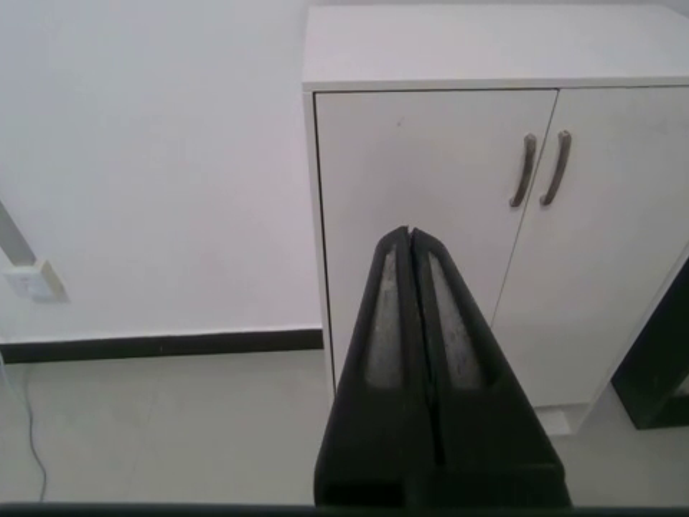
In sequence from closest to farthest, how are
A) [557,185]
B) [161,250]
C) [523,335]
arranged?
[557,185] → [523,335] → [161,250]

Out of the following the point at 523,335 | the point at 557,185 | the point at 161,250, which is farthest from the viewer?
the point at 161,250

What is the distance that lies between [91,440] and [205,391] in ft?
0.915

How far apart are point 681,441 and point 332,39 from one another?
1.232 metres

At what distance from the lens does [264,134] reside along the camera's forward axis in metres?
0.882

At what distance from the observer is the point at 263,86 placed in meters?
0.822

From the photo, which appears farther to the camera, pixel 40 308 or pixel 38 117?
pixel 40 308

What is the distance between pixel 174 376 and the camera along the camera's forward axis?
1.254 m

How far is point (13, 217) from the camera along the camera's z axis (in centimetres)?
99.3

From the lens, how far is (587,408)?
1019mm

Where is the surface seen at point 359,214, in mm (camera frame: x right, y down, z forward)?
(20, -57, 614)

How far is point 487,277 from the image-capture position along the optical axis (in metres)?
0.719

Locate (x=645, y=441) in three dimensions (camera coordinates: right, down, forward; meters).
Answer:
(0.746, 0.455, 1.107)

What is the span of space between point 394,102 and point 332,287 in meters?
0.293

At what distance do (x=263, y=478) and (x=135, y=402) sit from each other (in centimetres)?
39.7

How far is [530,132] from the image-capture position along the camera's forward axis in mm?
552

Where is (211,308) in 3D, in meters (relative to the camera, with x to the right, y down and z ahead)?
(-0.333, 0.124, 1.197)

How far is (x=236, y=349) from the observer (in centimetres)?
129.0

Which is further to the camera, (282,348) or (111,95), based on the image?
(282,348)

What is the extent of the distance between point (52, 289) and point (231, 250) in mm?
428

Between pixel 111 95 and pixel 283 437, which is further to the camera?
pixel 283 437

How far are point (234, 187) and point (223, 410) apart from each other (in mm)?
577

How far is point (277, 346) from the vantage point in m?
1.292
